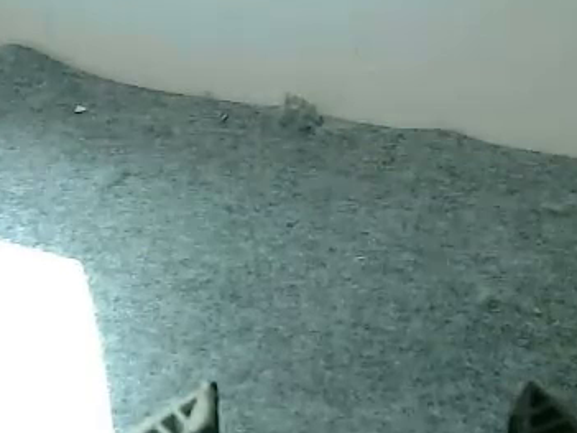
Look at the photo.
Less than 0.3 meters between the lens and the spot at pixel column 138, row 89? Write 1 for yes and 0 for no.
0
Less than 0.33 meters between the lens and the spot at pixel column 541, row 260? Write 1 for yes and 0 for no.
0
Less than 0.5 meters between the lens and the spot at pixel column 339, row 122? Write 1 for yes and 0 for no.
0
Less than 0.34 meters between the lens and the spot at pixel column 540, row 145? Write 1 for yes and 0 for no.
0
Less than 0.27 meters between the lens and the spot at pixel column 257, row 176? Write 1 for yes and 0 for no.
0
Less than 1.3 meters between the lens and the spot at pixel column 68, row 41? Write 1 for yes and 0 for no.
1
